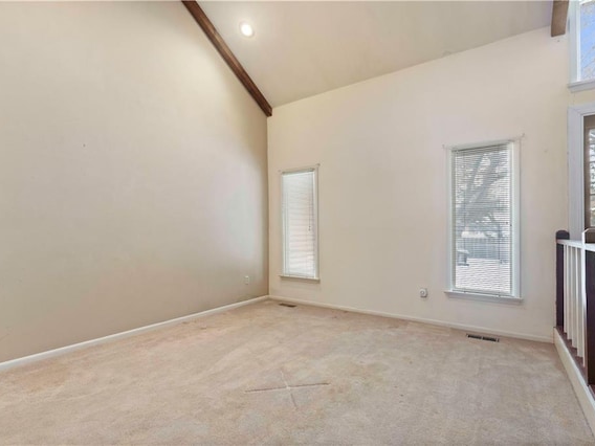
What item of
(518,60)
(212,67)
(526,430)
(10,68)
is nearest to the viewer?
(526,430)

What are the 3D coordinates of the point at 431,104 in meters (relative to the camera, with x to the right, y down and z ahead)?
(1.58, -1.40, 3.88)

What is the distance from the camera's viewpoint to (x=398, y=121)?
409 cm

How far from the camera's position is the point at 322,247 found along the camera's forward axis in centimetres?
476

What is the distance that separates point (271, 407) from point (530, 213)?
3.05 meters

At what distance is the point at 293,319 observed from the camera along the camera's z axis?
4.10 m

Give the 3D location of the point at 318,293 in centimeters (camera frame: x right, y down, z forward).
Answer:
(31, 103, 480)

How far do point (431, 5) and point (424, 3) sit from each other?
7 cm

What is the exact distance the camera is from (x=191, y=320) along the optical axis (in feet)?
13.4

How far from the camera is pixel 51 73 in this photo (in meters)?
3.02

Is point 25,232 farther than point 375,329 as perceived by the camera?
No

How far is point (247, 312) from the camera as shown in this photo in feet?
14.7

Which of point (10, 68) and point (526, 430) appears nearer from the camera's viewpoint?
point (526, 430)

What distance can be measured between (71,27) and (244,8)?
193 cm

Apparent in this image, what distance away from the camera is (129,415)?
2007 millimetres

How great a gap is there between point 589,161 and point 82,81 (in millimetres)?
4884

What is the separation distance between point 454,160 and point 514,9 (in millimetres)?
1508

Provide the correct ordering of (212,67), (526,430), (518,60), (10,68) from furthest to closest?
(212,67) > (518,60) > (10,68) > (526,430)

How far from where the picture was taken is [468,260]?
12.0 feet

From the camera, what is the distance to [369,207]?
14.1 ft

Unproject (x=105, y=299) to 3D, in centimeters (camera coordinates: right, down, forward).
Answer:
(-196, 79, 337)

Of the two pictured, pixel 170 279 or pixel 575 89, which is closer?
pixel 575 89

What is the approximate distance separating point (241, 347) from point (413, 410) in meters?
1.70
